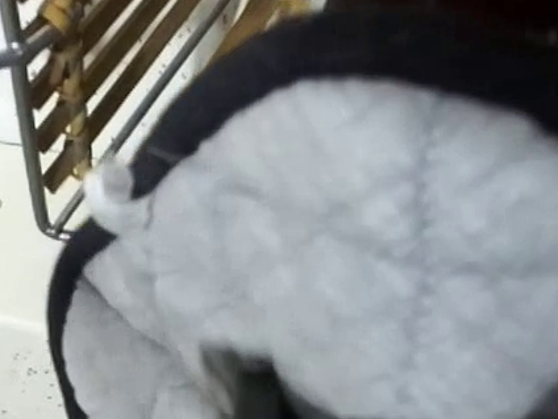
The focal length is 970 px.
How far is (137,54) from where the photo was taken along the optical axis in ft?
0.902

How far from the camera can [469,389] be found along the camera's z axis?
0.459 feet

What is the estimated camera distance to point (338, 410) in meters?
0.146

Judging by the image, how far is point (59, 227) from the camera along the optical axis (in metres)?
0.278

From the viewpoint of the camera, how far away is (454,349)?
0.457 ft

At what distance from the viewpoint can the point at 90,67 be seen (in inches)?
10.06

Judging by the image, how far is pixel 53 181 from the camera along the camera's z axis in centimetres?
26.6
